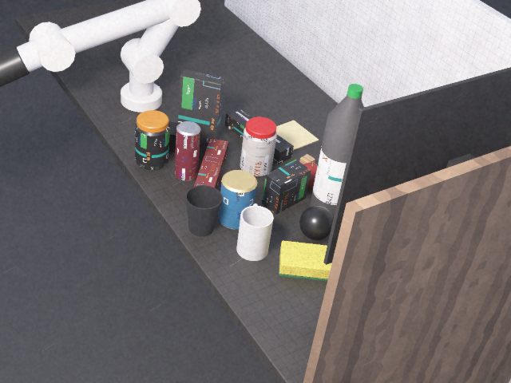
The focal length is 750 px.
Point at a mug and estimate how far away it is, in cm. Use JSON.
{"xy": [253, 236], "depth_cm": 148.9}
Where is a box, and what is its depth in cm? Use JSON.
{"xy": [201, 102], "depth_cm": 175.3}
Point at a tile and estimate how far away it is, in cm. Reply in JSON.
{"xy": [295, 134], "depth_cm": 188.9}
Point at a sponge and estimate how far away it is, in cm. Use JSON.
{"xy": [303, 261], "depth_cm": 149.8}
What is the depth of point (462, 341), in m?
1.452
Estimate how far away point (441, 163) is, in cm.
138.8
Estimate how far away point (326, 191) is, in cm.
161.6
